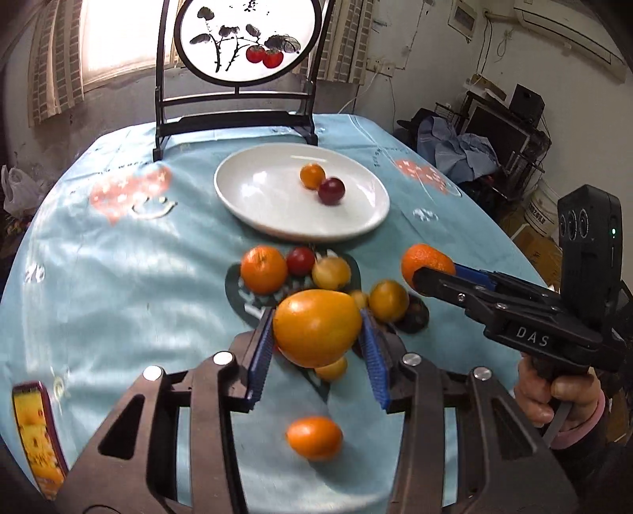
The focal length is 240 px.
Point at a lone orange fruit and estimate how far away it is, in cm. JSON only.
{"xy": [314, 437], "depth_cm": 12.7}
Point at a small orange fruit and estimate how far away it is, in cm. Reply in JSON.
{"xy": [312, 176], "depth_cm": 35.1}
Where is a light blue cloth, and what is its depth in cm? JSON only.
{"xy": [118, 257], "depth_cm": 21.6}
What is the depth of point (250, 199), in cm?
32.6
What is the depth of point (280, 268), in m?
0.227
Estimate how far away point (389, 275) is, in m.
0.282
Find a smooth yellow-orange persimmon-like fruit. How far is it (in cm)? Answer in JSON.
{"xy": [316, 325], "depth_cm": 9.7}
